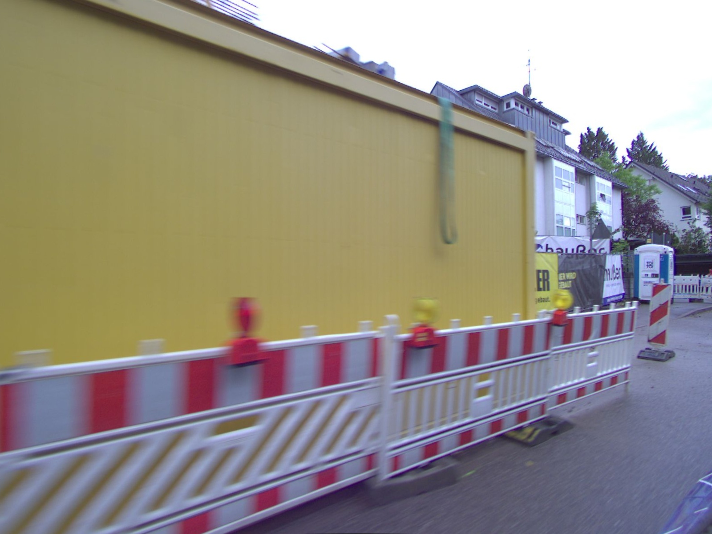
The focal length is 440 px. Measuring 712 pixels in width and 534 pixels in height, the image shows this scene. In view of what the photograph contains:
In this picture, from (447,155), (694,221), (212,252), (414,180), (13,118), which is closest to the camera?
(13,118)

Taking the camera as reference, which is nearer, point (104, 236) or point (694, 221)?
point (104, 236)

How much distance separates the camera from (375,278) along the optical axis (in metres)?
3.22

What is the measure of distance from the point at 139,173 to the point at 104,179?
16 centimetres

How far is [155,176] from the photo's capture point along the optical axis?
228 cm

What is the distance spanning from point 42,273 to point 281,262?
47.5 inches

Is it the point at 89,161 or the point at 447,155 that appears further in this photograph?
the point at 447,155

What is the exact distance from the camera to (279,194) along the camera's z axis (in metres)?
2.73

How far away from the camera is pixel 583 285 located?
14.1m

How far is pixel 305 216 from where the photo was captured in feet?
9.38

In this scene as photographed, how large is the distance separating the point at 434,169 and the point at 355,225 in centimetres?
98

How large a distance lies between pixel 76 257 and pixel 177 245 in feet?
1.50

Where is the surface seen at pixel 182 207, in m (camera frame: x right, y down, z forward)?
(-0.93, -0.31, 2.37)

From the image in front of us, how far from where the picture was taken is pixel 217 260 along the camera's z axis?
2.49 meters

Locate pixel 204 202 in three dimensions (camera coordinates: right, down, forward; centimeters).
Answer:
(-84, -34, 245)

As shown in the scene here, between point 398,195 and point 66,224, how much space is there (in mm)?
2172

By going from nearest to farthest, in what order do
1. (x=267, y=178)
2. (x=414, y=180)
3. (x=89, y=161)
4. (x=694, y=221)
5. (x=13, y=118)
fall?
(x=13, y=118)
(x=89, y=161)
(x=267, y=178)
(x=414, y=180)
(x=694, y=221)

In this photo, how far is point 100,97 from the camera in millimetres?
2104

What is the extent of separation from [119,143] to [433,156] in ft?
7.68

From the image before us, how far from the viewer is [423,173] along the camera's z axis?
141 inches

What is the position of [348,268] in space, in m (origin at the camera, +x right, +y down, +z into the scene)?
(-0.05, 0.01, 3.06)

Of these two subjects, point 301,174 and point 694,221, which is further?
point 694,221

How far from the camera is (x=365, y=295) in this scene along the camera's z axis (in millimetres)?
3153
